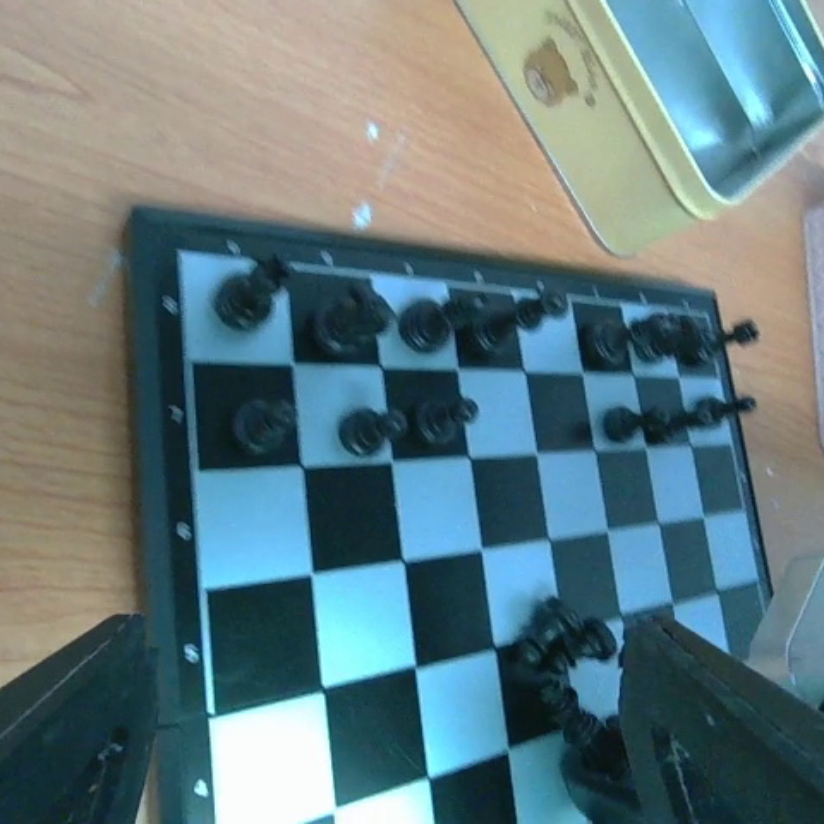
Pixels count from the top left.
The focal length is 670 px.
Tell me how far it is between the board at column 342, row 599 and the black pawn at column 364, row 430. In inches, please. 2 in
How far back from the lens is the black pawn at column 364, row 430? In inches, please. 8 in
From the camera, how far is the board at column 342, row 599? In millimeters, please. 198 mm
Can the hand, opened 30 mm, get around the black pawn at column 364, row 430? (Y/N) Y
